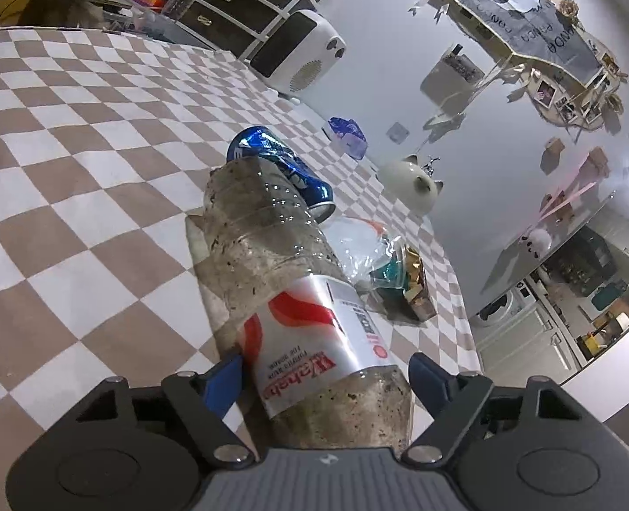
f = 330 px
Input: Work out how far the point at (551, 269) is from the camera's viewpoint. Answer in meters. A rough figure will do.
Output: Roughly 2.79 meters.
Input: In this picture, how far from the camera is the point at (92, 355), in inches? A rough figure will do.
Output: Looks like 4 inches.
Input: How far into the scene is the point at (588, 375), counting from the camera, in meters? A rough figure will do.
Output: About 1.31 meters from the camera.
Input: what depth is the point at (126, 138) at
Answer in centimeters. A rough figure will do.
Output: Approximately 22 centimeters.
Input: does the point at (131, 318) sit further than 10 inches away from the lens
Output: no
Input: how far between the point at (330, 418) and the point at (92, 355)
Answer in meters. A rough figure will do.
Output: 0.10 meters
